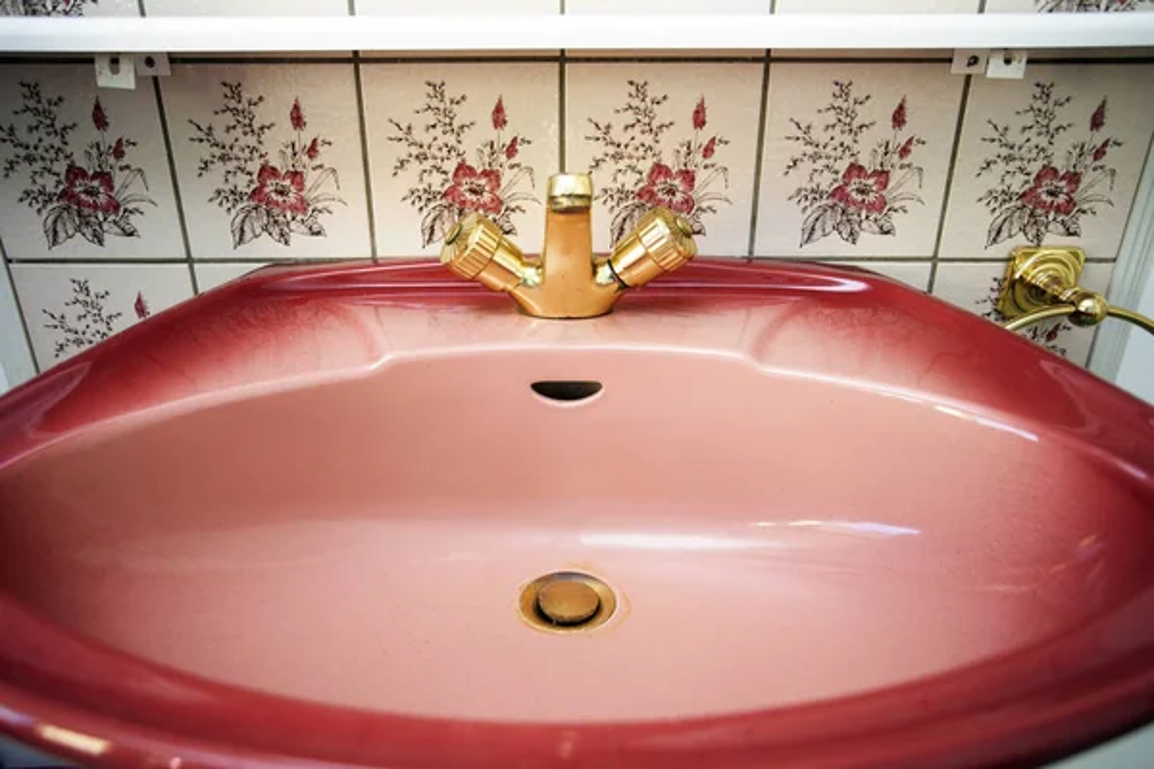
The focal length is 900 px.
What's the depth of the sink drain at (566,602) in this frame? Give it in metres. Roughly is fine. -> approx. 0.58 metres
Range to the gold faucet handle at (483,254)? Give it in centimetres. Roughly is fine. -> approx. 60 centimetres
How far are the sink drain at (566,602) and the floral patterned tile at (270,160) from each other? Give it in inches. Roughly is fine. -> approx. 16 inches
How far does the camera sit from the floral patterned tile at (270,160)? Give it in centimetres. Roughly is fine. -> approx. 70 centimetres
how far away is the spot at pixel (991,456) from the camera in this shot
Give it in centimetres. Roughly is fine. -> approx. 53 centimetres
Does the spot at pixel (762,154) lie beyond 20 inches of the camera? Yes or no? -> yes
